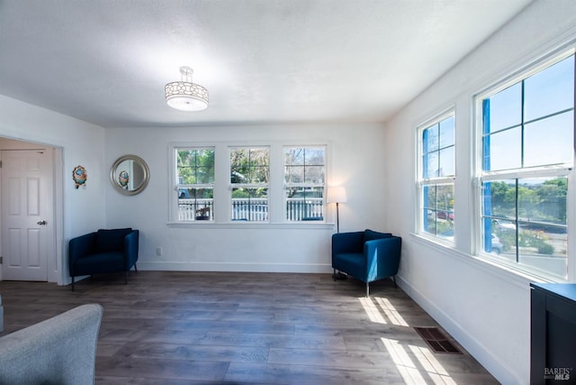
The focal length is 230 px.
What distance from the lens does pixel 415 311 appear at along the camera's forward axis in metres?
2.62

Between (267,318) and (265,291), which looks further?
(265,291)

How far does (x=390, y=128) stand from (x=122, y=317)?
4.33 m

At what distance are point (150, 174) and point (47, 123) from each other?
1.40 metres

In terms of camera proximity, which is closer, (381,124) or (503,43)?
(503,43)

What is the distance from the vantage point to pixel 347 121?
3.75m

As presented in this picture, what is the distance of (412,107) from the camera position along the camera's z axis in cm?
296

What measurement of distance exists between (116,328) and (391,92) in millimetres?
3862

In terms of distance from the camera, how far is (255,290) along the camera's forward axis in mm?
3180

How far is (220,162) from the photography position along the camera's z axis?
13.1 feet

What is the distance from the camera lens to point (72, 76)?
2.26m

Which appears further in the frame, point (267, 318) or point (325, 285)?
point (325, 285)

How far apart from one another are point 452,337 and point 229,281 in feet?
9.08

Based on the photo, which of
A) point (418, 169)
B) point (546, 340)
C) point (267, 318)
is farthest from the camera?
point (418, 169)

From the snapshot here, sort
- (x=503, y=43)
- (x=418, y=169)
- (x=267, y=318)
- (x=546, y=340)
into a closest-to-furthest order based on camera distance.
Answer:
(x=546, y=340) → (x=503, y=43) → (x=267, y=318) → (x=418, y=169)

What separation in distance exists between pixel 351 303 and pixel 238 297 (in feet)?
4.69

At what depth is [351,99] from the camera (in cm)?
286

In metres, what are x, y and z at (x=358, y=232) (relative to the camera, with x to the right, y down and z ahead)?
(1.13, 0.63, 3.71)

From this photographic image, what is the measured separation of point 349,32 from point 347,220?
9.22 feet

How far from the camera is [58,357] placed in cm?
105

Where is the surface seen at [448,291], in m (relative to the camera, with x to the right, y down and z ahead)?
(1.57, 0.97, 2.26)

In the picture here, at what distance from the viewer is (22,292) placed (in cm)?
315

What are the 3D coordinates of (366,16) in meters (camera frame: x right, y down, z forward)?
(0.51, -1.14, 1.50)
